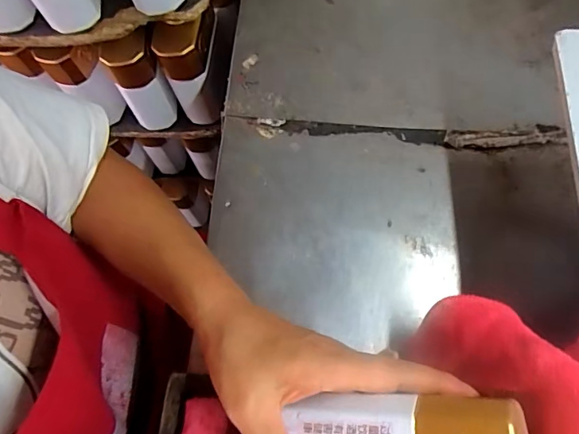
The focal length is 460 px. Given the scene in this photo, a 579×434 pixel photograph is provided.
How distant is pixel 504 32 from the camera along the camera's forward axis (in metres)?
0.481

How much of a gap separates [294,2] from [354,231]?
0.280 meters

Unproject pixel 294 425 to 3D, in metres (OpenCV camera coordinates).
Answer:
(0.003, 0.113, 0.252)

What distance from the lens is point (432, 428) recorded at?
0.715 ft

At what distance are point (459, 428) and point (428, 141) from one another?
291 millimetres

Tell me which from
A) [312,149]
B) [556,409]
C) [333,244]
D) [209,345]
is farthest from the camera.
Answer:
[312,149]

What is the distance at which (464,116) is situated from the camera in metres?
0.448

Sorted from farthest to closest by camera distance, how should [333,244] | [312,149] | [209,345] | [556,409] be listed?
1. [312,149]
2. [333,244]
3. [209,345]
4. [556,409]

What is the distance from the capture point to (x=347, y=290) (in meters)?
0.382

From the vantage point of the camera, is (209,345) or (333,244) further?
(333,244)

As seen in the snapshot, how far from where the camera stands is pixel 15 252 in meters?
0.277

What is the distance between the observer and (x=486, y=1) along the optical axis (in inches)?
19.87

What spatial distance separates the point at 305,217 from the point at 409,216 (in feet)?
0.299

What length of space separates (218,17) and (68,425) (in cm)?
51.5

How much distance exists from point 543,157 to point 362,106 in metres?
0.173

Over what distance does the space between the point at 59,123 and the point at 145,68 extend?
256mm

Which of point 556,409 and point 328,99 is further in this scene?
point 328,99

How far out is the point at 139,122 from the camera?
636mm

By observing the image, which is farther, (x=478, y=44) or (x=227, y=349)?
(x=478, y=44)

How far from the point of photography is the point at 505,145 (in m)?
0.434

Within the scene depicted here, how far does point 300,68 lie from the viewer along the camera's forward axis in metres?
0.477

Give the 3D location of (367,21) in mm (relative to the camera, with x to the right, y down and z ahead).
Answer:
(85, -212, 502)

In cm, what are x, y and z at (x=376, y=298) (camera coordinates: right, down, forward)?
(7.1, 6.6, 37.9)
